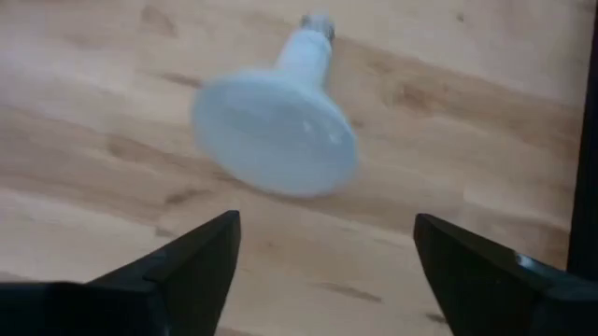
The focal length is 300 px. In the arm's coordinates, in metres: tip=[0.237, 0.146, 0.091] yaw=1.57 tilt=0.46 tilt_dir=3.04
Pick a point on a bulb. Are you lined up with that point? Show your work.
Bulb: at (275, 132)
Going straight down, the gripper lands at: (308, 210)
Error right in the picture ≈ -0.021 m
Error up in the picture ≈ 0.039 m
Picture right, in the arm's axes = (cos(yaw), sin(yaw)) = (cos(1.57), sin(1.57)) = (0.001, 1.000)
Picture up, in the arm's axes = (-sin(yaw), cos(yaw)) = (-1.000, 0.001)
Move = error right * picture right + error up * picture up = -0.021 * (0.001, 1.000) + 0.039 * (-1.000, 0.001) = (-0.039, -0.021) m
New position = tip + move = (0.237, 0.146) + (-0.039, -0.021) = (0.198, 0.125) m
Length of the move = sqrt((-0.039)^2 + (-0.021)^2) = 0.044 m
Lined up (within 0.02 m)? 0.044 >= 0.02, so no
